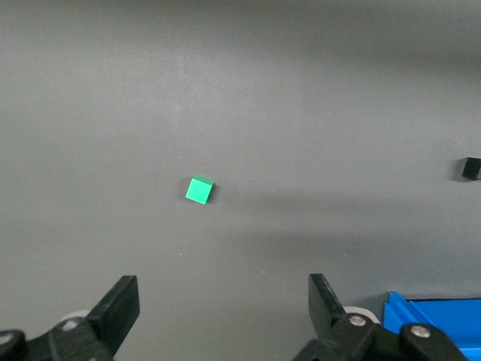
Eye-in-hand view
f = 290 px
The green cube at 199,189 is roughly 3.4 cm across.
